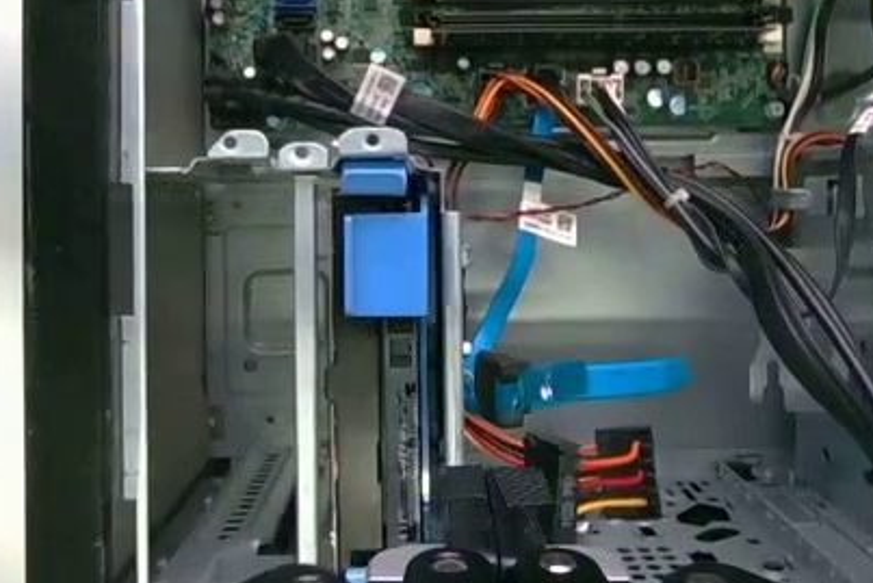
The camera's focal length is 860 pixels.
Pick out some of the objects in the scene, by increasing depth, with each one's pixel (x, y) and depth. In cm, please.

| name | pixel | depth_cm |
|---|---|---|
| black power connector | [557, 460] | 19.7 |
| black power connector | [609, 443] | 22.9 |
| black RAM slot | [590, 24] | 34.8 |
| black RAM slot | [622, 35] | 35.0 |

